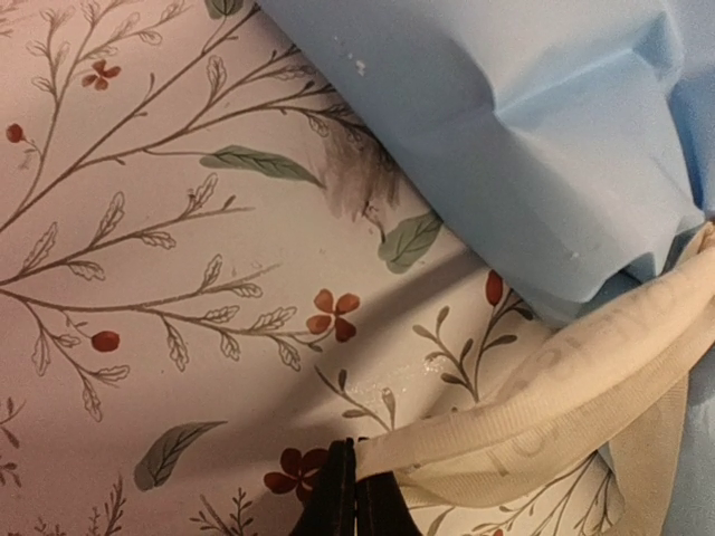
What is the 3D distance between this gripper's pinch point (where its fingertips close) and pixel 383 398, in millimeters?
18

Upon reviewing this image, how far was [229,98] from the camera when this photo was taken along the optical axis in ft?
0.333

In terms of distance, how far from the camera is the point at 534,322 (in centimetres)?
12.2

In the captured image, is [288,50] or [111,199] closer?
[111,199]

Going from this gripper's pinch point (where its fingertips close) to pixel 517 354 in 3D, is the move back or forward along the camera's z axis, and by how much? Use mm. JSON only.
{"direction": "forward", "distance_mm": 25}

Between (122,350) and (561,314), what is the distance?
0.416ft

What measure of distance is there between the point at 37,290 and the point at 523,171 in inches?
4.93

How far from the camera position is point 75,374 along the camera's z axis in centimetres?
7.9

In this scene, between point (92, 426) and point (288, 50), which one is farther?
point (288, 50)

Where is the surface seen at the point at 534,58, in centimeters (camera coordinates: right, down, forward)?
(3.7, -4.2, 6.5)

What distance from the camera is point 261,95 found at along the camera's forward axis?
0.343 feet

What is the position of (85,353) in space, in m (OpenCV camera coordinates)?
(-0.070, 0.024, 0.081)

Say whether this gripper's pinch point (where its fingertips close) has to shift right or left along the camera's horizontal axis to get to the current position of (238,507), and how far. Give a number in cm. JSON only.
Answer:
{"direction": "left", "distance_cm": 3.2}

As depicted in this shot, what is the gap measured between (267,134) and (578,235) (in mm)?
87

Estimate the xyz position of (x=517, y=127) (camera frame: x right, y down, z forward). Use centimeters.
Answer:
(3.3, -2.7, 6.9)

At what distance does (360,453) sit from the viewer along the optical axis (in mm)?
85

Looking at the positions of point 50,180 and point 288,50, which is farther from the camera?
point 288,50

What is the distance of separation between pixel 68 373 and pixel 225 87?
9.3cm

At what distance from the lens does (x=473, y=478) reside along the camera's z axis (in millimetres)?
98

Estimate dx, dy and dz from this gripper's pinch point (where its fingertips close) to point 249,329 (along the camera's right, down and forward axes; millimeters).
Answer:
(-27, -34, 2)

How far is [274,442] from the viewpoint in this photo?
0.093 m

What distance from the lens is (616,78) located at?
71mm

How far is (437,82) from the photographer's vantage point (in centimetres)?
7.4

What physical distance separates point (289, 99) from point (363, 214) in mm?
42

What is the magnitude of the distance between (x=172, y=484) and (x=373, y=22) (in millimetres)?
126
